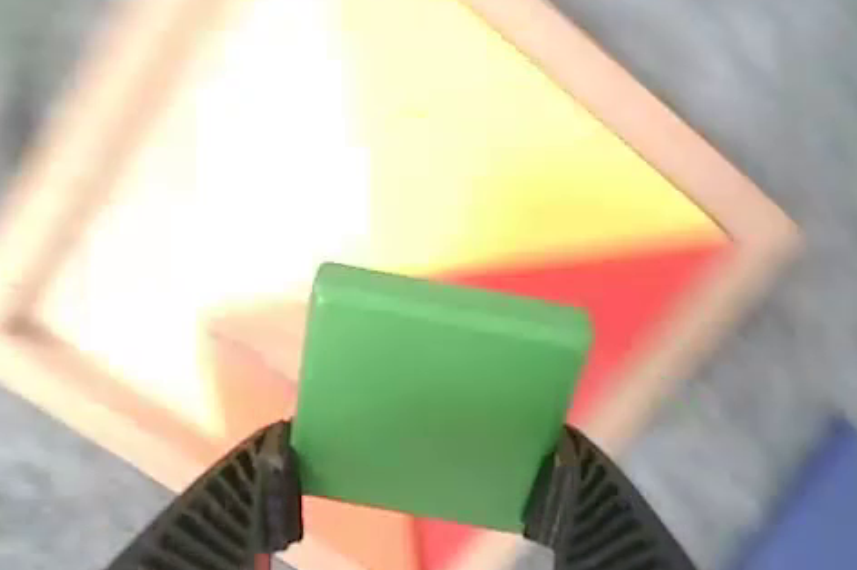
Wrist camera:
**Question:** Give me the depth of the green square at x=434, y=383. Give it in centimetres. No need to be exact.
**Answer:** 11

**Question:** Ignore everything else; how wide is the green square at x=434, y=383? Give it in centimetres. No need to be exact.
**Answer:** 4

